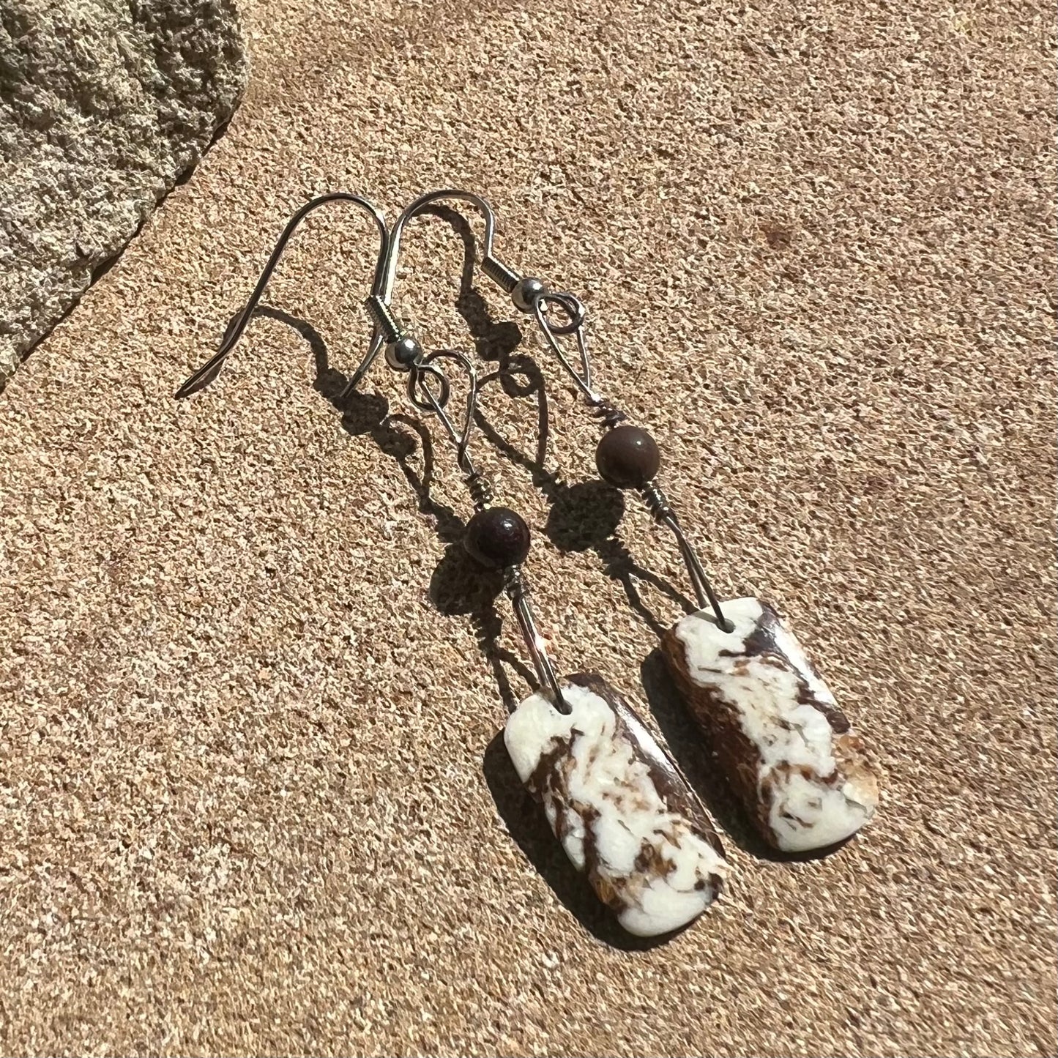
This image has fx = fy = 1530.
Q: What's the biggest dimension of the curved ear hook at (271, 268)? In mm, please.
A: 24
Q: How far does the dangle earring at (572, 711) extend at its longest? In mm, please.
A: 58
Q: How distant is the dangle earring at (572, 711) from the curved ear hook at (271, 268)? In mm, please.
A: 47
